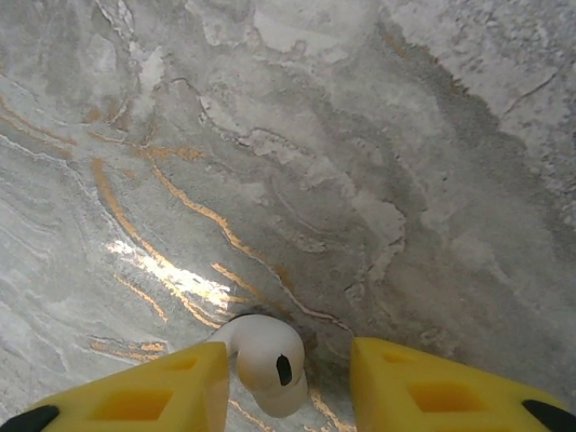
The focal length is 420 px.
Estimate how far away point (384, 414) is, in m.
0.066
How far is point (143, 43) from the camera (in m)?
0.095
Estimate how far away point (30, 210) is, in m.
0.111
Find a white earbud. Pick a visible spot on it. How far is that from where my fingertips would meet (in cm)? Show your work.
Where the fingertips would meet: pixel (289, 358), depth: about 9.4 cm
White earbud: pixel (267, 364), depth: about 8.4 cm
Forward = object depth - fingertip depth = 8.4 - 9.4 = -1.0 cm
Right of the fingertips: about -0.5 cm
Down from the fingertips: about -0.3 cm
Distance = sqrt(forward^2 + right^2 + down^2) = sqrt((-1.0)^2 + (-0.5)^2 + (-0.3)^2) = 1.2 cm
